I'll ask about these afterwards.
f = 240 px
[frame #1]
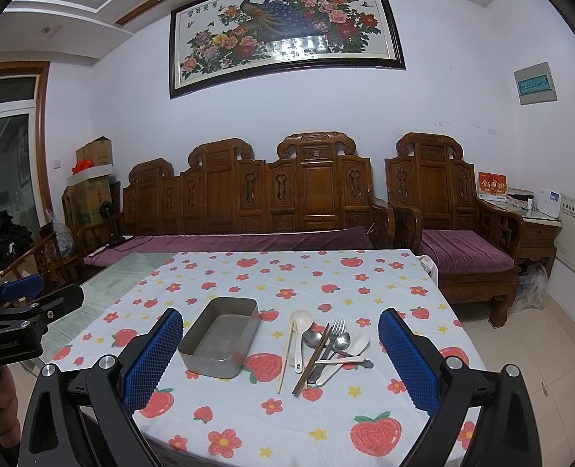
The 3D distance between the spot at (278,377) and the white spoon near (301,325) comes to fifteen centimetres.
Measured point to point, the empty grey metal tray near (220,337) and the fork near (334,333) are twenty-six centimetres apart.
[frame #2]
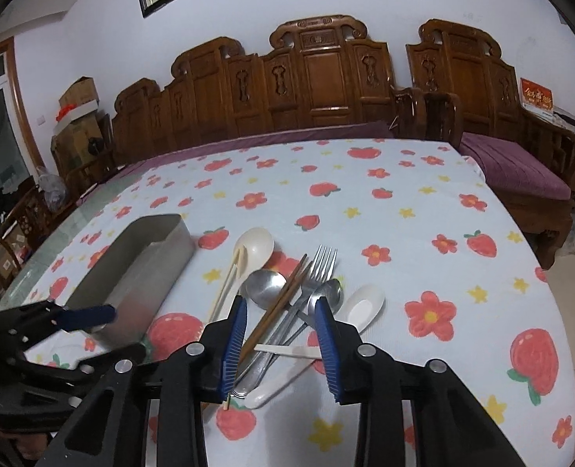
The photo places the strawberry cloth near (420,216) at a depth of thirty-one centimetres.
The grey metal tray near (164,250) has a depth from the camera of twenty-seven centimetres.
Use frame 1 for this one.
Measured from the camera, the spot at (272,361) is forty-three centimetres away.
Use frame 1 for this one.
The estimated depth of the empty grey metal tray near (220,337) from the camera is fifty centimetres.
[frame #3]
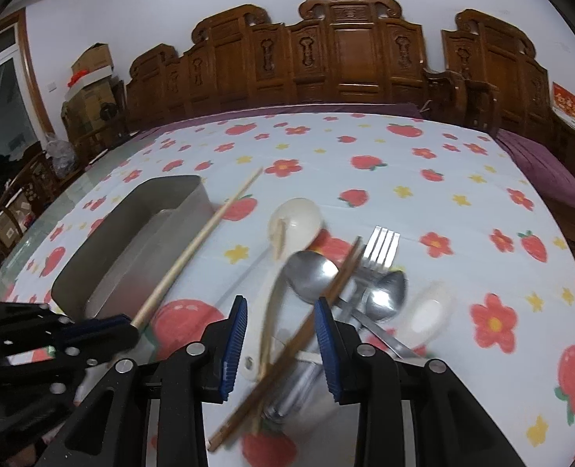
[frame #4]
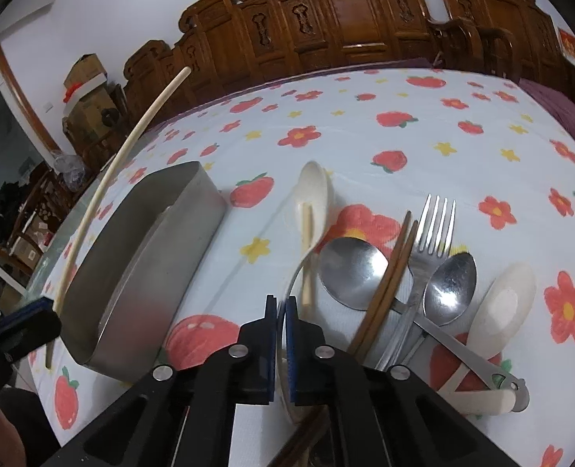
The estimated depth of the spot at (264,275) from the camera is seventeen centimetres.
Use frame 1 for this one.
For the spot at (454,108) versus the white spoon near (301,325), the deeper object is the spot at (454,108).
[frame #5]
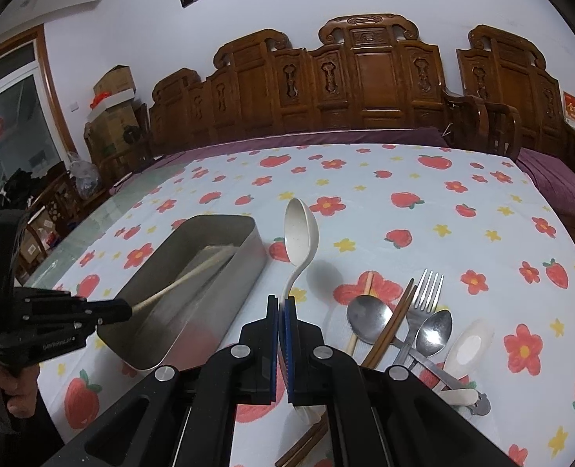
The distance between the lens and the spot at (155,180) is seventy-seven centimetres.
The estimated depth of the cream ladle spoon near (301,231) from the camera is eighteen centimetres.
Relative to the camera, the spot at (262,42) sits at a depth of one hundred seven centimetres.
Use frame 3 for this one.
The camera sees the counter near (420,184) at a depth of twenty-eight centimetres.
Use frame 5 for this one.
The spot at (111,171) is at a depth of one hundred forty-two centimetres.
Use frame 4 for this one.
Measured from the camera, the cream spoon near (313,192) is eighteen centimetres away.
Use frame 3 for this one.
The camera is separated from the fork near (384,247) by twenty-two centimetres.
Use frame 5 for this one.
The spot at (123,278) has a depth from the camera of thirty-three centimetres.
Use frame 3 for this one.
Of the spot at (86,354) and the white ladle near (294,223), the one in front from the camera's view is the spot at (86,354).
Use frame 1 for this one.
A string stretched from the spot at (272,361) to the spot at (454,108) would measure one hundred ninety centimetres.
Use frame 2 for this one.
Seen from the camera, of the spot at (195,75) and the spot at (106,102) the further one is the spot at (106,102).
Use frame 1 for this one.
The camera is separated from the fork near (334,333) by forty-nine centimetres.
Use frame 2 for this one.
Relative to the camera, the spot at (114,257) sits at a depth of thirty centimetres.
